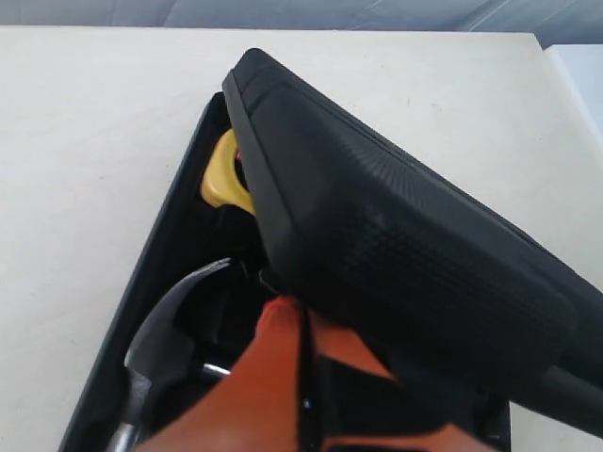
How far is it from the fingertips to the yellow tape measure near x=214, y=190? 13.5 cm
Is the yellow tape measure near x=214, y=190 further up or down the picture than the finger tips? up
